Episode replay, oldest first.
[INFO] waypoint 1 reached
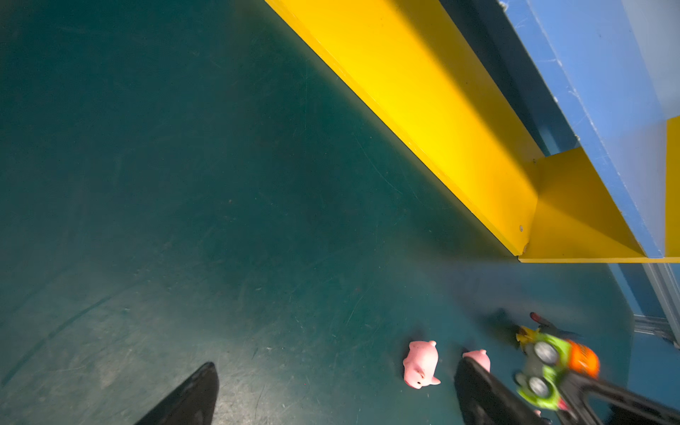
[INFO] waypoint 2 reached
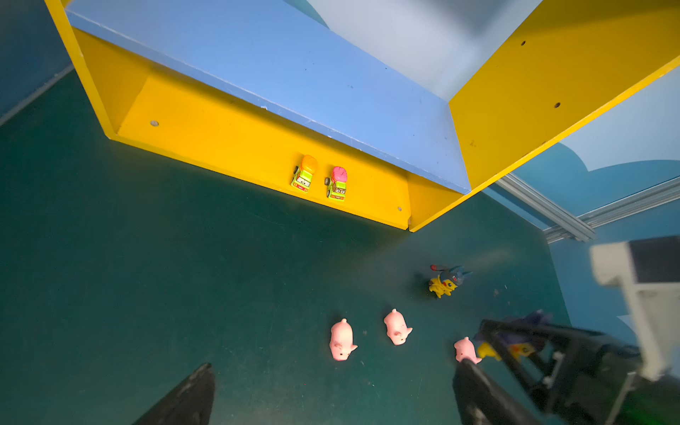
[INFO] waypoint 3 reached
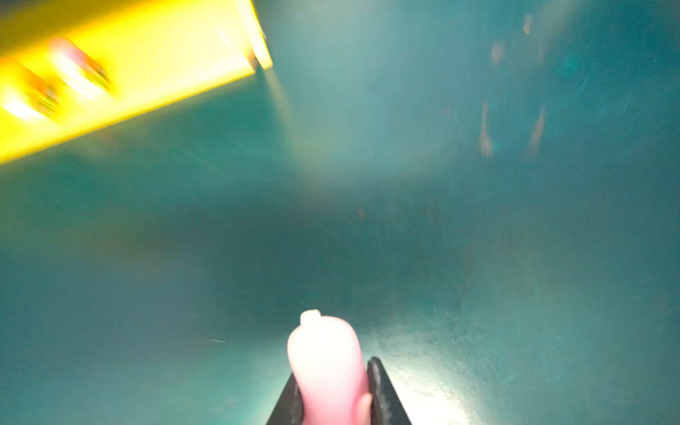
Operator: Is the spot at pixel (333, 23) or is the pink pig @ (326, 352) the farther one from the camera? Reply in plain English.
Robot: That's the spot at pixel (333, 23).
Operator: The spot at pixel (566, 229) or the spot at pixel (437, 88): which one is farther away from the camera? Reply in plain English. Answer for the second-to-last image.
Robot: The spot at pixel (566, 229) lies farther out.
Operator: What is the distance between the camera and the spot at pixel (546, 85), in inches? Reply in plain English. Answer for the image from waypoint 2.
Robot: 11.8 inches, roughly.
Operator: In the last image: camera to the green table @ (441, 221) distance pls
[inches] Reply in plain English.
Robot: About 8.9 inches.
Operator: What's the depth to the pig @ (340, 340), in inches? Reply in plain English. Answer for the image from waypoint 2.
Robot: Its depth is about 12.4 inches.
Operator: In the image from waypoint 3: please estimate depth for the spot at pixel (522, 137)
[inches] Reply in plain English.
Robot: It's 9.4 inches away.
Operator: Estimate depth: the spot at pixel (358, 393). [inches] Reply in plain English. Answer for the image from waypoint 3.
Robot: Roughly 3.1 inches.
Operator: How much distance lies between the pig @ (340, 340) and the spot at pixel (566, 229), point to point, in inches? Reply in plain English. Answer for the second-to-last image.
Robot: Looks like 31.1 inches.
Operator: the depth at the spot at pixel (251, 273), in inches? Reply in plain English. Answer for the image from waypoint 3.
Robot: Roughly 8.9 inches from the viewpoint.
